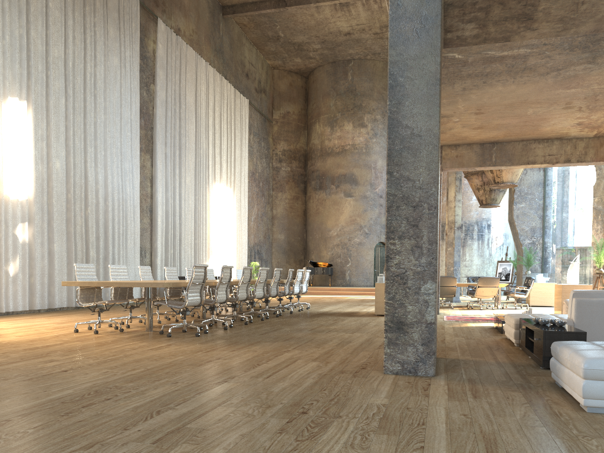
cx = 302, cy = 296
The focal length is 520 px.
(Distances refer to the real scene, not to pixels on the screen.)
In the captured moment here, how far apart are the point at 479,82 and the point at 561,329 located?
4.65 m

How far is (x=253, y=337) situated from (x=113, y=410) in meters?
3.96

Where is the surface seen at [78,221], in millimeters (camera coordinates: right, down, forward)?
(-5385, -1812, 12504)

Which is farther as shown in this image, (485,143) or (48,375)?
(485,143)

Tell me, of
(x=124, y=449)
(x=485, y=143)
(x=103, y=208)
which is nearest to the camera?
(x=124, y=449)

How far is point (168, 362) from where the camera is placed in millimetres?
5118

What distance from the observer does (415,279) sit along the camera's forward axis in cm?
451

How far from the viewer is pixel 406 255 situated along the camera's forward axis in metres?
4.52

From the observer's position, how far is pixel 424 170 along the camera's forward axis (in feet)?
14.6

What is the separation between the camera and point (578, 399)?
3.43m

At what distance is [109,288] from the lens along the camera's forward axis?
13.6 m

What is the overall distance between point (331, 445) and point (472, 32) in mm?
4407

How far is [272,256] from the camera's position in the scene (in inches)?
1074

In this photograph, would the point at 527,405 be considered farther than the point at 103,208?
No

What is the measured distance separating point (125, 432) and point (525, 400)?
2.67 m

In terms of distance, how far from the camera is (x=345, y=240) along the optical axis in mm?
25976

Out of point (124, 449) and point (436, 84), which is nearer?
point (124, 449)

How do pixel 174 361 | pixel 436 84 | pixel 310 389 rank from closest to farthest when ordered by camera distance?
pixel 310 389 → pixel 436 84 → pixel 174 361

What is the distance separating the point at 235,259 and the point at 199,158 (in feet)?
15.7

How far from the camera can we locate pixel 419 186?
448cm

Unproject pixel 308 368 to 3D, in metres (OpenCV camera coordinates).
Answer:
(0.06, 0.67, 4.82)

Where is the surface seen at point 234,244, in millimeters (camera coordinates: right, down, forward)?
(-2842, -2193, 21816)

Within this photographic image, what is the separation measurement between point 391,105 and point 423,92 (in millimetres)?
284
